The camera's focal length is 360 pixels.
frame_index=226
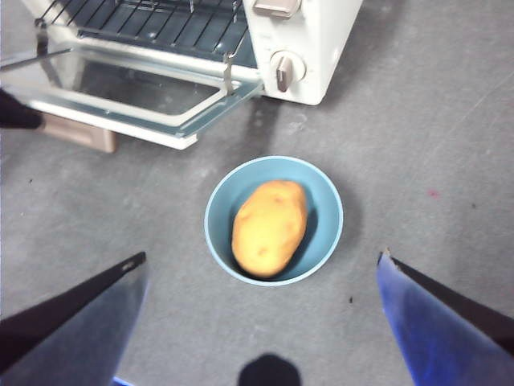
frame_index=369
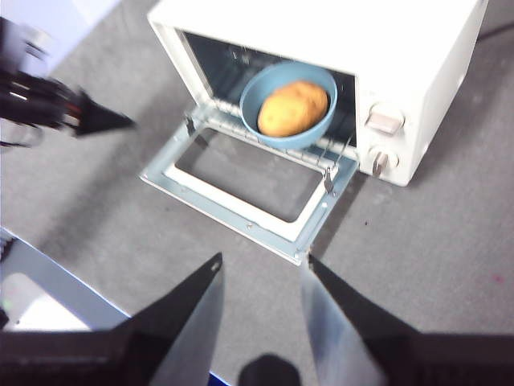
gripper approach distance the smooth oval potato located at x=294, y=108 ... 326 millimeters
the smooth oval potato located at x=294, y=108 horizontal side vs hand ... right
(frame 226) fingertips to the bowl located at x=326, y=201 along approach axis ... 193 millimeters
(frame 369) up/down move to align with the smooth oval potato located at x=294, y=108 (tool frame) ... 9 millimeters up
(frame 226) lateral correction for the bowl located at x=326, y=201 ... 59 millimeters to the right
